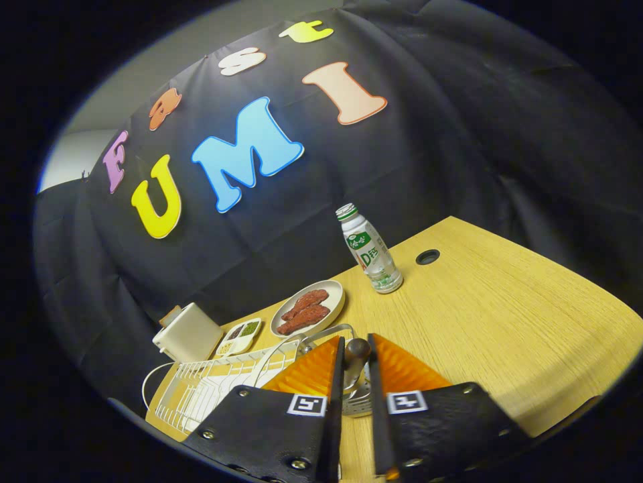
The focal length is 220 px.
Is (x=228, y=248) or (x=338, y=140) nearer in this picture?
(x=338, y=140)

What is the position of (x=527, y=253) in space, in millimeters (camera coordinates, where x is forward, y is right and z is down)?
(225, 312, 18)

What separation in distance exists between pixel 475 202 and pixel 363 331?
21.63 inches

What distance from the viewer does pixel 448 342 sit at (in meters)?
0.198

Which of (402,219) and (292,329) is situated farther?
(402,219)

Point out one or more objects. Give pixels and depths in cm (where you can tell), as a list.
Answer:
- worktop [509, 321]: 16.2 cm
- spoon [356, 382]

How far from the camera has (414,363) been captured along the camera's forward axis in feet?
0.292

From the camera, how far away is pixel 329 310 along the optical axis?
0.424 meters

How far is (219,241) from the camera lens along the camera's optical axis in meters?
0.681

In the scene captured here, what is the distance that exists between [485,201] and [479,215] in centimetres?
5.9

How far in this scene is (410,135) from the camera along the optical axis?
0.516m

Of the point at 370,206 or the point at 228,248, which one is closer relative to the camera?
the point at 370,206

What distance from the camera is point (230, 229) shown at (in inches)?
26.25

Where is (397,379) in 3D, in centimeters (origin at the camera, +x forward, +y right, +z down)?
(7.9, 3.3, 7.4)

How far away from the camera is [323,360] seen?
0.105 m

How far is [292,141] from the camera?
0.572 m

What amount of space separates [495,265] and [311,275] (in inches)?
19.73

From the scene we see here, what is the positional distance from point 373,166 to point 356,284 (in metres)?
0.359
